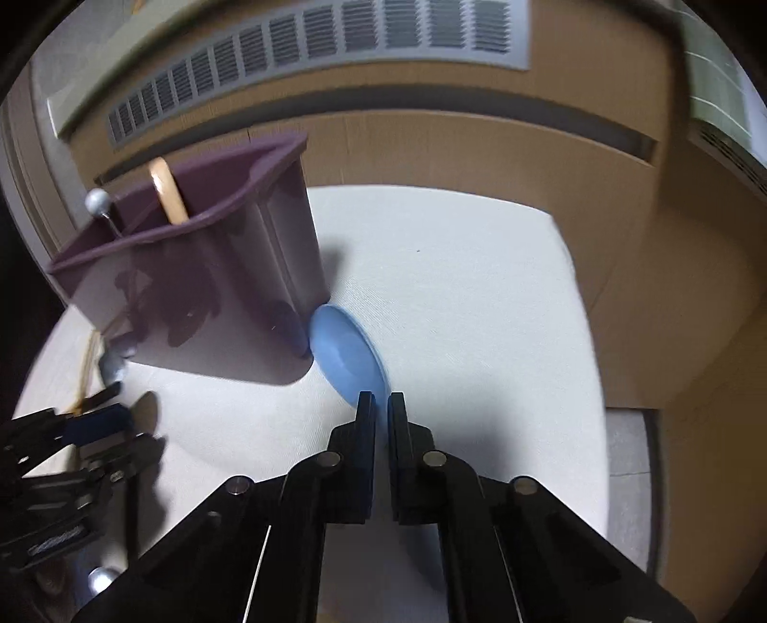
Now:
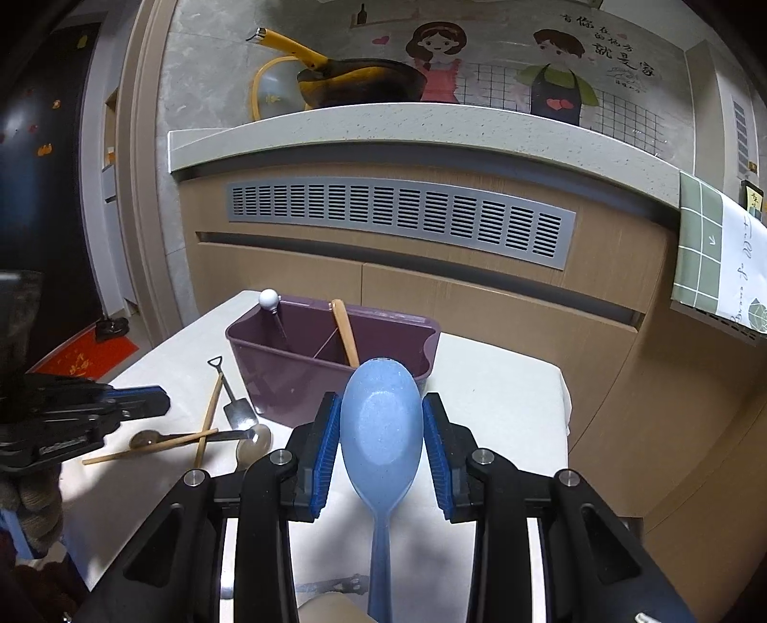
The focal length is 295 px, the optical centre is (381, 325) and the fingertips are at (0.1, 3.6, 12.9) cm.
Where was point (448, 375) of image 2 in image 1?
[383, 236]
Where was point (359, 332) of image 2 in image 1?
[188, 190]
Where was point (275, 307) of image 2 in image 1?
[107, 210]
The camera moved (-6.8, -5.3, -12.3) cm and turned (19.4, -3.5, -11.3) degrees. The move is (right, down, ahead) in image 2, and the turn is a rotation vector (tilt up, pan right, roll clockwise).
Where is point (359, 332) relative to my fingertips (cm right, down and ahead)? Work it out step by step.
Match in image 1: (188, 190)
Lens distortion: too large to triangulate
Estimated depth ≈ 28.3 cm
Right of the camera = (x − centre x) × depth / focal length = (359 − 381) × 28.3 / 295 = -2.1 cm
Down from the camera = (y − centre y) × depth / focal length = (332 − 325) × 28.3 / 295 = 0.7 cm
Offset = (right, down, depth) − fingertips = (-2.1, 0.7, 28.3) − (0.1, 3.6, 12.9) = (-2.2, -2.9, 15.4) cm
Is that point where the fingertips would close? no
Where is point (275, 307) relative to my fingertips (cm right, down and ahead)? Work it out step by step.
Match in image 1: (107, 210)
Lens distortion: too large to triangulate
Estimated depth ≈ 29.0 cm
Right of the camera ≈ -11.0 cm
Down from the camera ≈ -1.8 cm
Offset = (right, down, depth) − fingertips = (-11.0, -1.8, 29.0) − (0.1, 3.6, 12.9) = (-11.1, -5.4, 16.1) cm
Is that point where the fingertips would close? no
